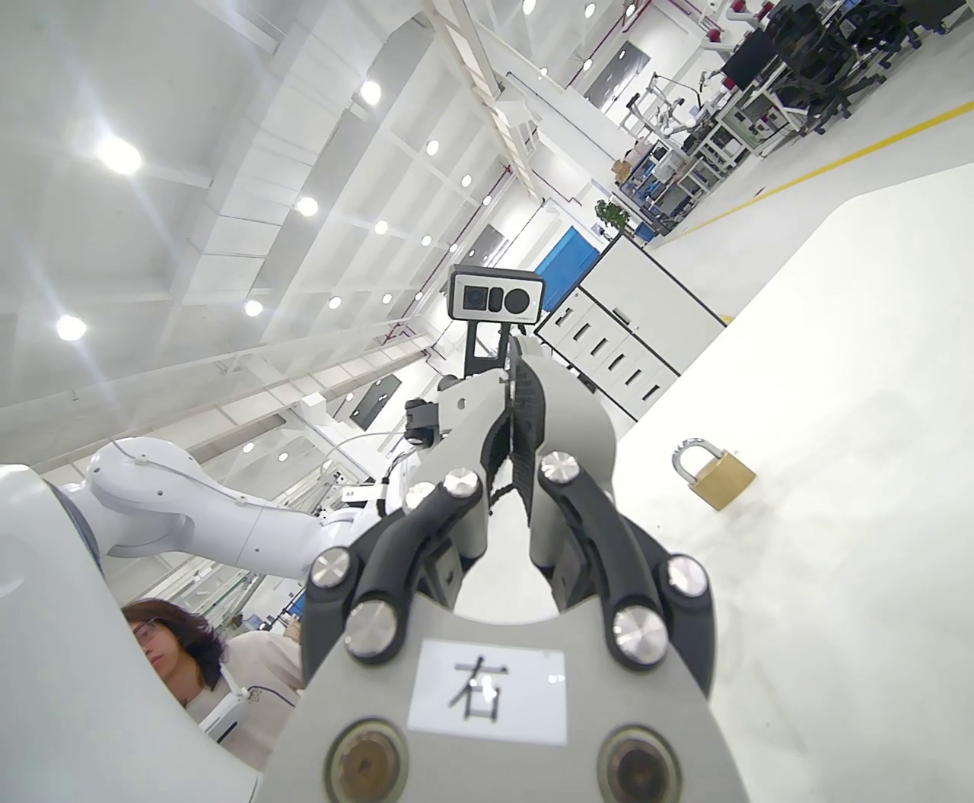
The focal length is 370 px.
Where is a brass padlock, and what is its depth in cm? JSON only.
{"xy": [721, 480], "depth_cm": 29.2}
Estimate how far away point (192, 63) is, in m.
2.135
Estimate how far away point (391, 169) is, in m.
4.114
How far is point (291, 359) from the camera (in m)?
4.808
